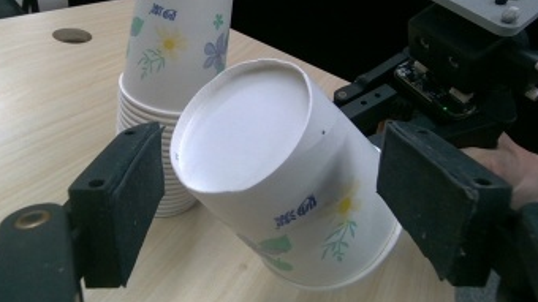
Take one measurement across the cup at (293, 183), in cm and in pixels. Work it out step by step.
True size ≈ 5.8 cm
Endpoints: (240, 237), (352, 125)
Size in the image = √((352 − 240)² + (237 − 125)²) = 158 px
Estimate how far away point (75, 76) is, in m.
0.40
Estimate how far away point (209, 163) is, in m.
0.12
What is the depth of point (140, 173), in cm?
7.9
